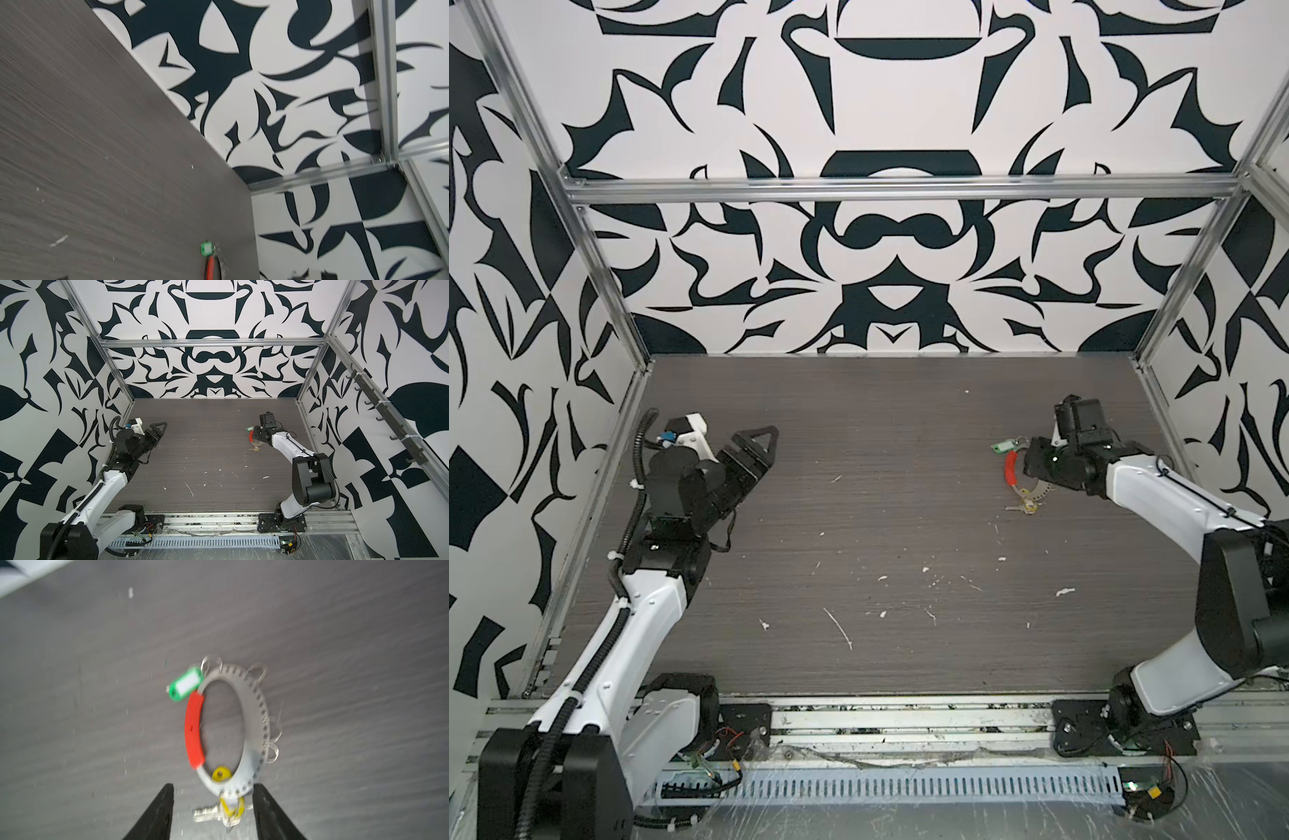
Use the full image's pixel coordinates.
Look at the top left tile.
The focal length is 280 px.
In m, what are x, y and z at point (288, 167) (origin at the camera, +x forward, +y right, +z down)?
(0.962, 0.198, 0.085)

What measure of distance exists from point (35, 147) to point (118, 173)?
131 millimetres

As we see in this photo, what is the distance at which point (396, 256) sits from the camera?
2.656 feet

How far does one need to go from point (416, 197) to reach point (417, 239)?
0.10m

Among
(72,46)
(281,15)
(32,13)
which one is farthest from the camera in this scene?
(281,15)

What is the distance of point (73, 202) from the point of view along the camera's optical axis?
11.88 inches

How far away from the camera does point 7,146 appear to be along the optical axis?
0.24m

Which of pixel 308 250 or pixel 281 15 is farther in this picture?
pixel 308 250

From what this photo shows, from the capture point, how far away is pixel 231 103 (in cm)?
69.1

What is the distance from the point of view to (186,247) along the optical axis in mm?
508

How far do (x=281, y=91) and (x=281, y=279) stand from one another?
1.760 feet

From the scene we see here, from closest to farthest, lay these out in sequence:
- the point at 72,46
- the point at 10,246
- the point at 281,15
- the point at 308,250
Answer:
the point at 10,246
the point at 72,46
the point at 281,15
the point at 308,250

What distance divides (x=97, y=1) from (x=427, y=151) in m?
0.92

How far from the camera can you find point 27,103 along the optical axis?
0.28 m

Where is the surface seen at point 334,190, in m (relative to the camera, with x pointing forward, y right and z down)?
(0.948, 0.329, 0.148)

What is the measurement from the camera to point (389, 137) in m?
0.81

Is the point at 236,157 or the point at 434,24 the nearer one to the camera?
the point at 434,24

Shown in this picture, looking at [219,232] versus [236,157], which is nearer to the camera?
[219,232]

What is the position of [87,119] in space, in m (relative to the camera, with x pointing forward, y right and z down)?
(0.357, -0.189, -0.026)

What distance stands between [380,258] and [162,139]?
66.3 centimetres

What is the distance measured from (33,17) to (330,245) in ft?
2.91

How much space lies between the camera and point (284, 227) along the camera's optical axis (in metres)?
0.95

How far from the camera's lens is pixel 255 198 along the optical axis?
103.9 centimetres
